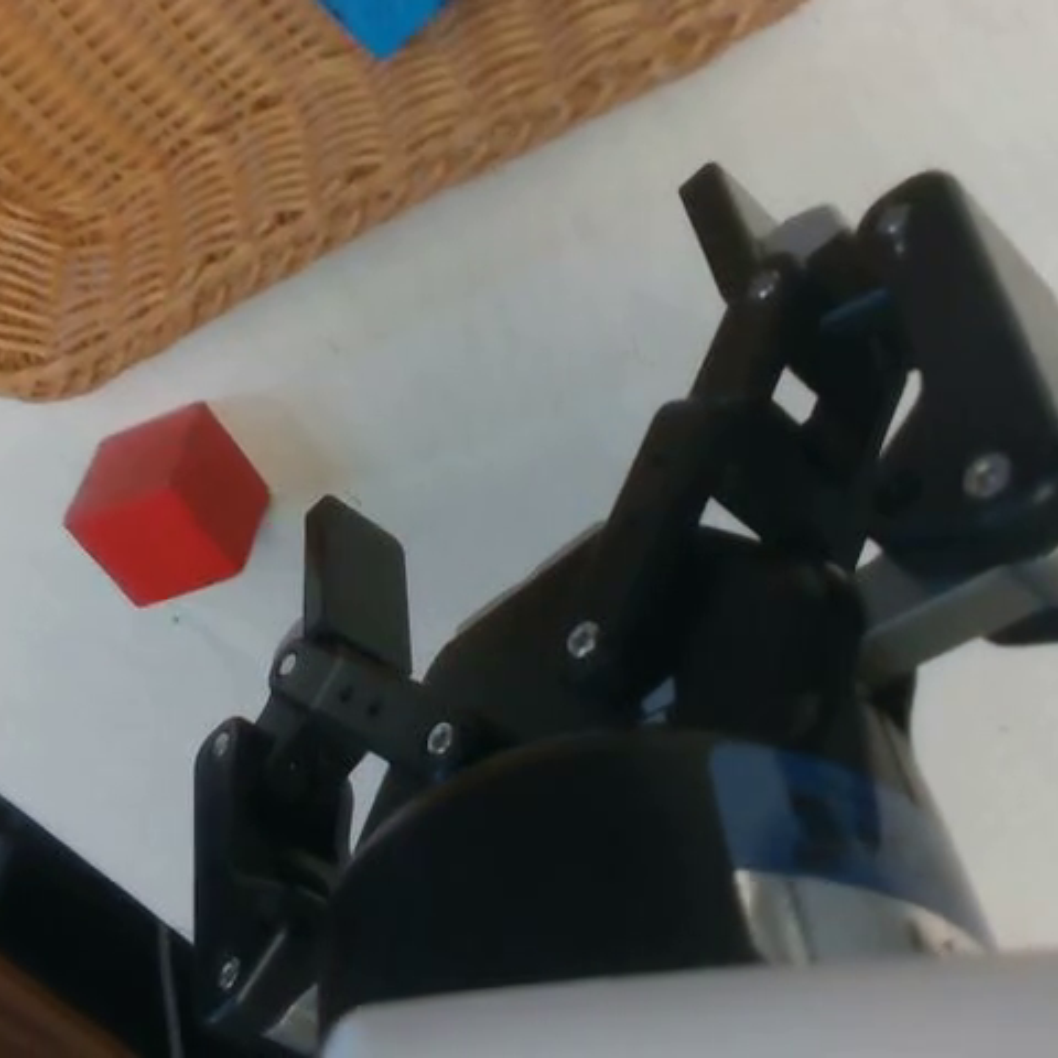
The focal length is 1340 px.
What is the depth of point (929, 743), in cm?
56.3
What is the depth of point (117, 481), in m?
0.481
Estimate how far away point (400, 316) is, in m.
0.455
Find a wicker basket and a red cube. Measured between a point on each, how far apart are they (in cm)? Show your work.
Wicker basket: pixel (49, 186), depth ~ 42.7 cm
Red cube: pixel (168, 508), depth ~ 46.6 cm
Offset across the image ~ 10.6 cm
Depth offset = 46.6 - 42.7 = 3.9 cm
Distance = sqrt(offset across the image**2 + depth offset**2) = sqrt(10.6**2 + 3.9**2) = 11.3 cm
